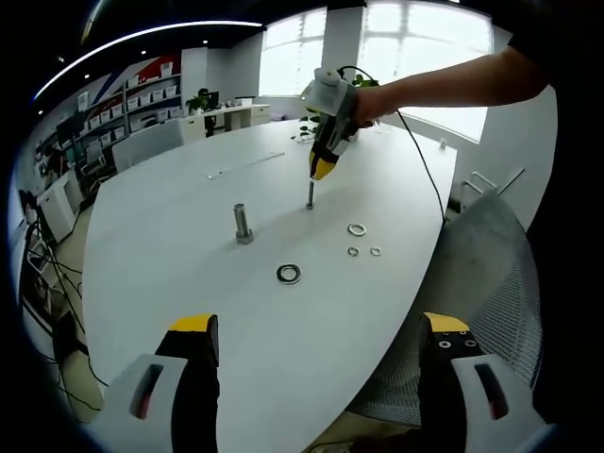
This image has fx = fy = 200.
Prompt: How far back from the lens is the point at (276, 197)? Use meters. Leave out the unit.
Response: 0.442

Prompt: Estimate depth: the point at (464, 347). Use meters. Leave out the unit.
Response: 0.060

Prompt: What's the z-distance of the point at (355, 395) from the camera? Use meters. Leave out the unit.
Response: 0.155

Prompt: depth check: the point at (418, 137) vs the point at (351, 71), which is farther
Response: point at (351, 71)

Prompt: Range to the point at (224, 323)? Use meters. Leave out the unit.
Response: 0.210

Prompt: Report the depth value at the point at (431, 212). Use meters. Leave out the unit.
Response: 0.449

